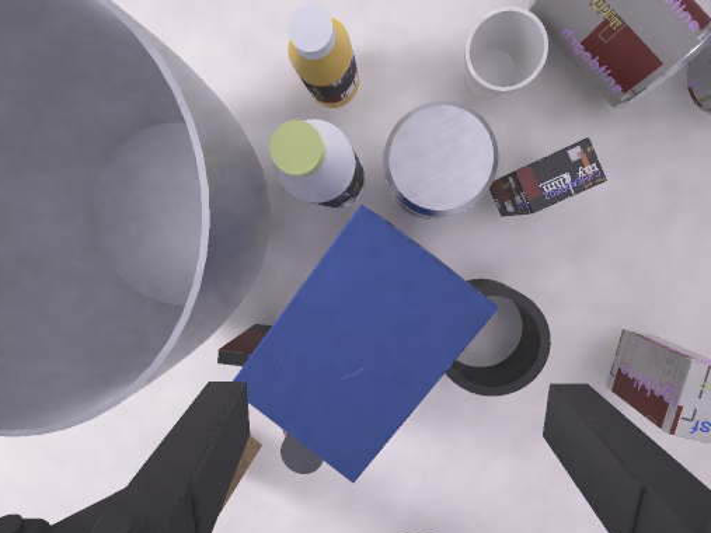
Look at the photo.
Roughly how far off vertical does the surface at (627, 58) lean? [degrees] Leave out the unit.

43

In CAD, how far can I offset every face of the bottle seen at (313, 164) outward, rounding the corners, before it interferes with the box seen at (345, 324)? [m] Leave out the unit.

0.029

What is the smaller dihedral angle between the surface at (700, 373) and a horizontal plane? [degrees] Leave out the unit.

0

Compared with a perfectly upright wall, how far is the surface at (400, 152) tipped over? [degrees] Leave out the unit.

90

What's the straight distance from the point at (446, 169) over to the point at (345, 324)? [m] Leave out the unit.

0.150

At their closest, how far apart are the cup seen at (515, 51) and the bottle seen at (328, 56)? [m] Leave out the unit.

0.085

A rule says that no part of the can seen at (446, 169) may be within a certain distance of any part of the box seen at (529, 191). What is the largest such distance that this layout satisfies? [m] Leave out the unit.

0.015

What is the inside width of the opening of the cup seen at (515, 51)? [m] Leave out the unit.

0.054

